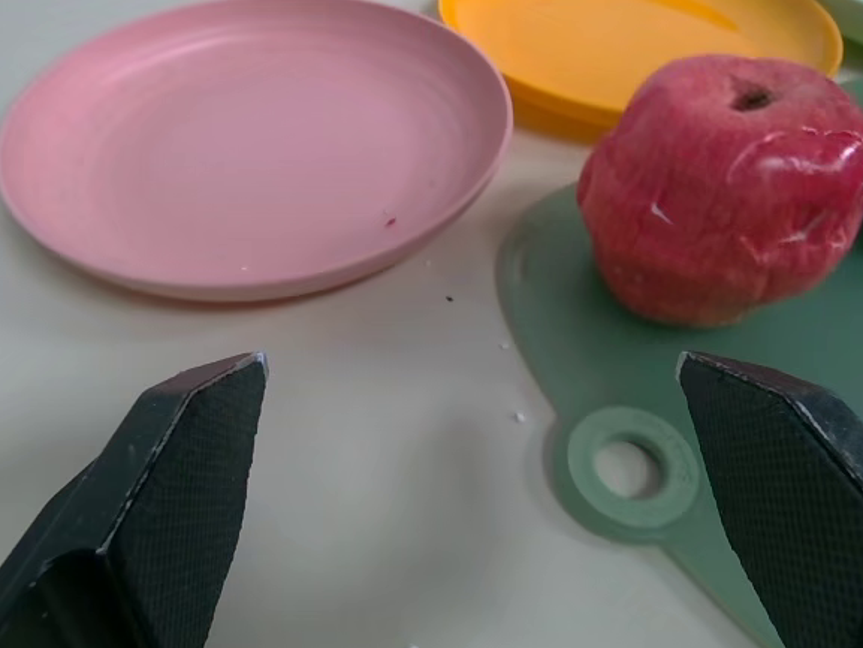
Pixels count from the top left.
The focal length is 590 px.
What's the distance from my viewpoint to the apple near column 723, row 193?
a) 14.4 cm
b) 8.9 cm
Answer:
a
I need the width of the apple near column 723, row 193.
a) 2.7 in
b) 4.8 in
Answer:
a
